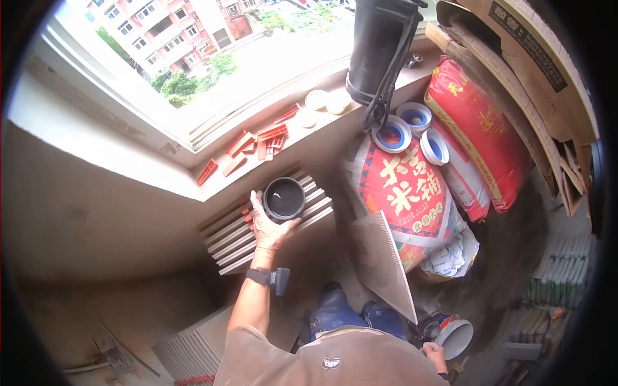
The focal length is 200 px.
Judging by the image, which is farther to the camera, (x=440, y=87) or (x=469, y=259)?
(x=469, y=259)

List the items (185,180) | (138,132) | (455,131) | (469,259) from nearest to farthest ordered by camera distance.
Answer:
(138,132) < (185,180) < (455,131) < (469,259)

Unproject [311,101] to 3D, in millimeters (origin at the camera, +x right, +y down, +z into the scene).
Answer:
(24, -225, 475)

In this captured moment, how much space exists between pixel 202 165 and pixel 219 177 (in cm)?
6.6

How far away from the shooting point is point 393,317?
0.66m

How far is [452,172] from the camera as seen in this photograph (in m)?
0.57

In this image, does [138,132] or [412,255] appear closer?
[138,132]

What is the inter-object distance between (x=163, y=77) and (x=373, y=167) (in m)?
10.97

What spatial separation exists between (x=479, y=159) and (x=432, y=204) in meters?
0.23

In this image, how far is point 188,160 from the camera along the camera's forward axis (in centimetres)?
43.5

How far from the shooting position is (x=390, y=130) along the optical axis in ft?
1.93

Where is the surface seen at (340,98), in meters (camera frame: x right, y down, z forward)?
(0.101, -0.237, 0.473)

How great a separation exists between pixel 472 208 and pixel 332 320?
65.4 cm

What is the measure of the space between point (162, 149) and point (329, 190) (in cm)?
70.3

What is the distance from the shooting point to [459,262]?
2.061 feet

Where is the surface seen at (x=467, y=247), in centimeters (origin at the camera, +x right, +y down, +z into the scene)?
(74.5, 26.3, 63.3)

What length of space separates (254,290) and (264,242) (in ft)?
0.39

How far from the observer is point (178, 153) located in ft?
1.30

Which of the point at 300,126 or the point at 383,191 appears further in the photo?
the point at 383,191

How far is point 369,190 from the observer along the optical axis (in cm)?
59.6

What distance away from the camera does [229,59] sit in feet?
21.13

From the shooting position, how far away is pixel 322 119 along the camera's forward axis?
47.8 centimetres

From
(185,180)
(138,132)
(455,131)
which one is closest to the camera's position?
(138,132)
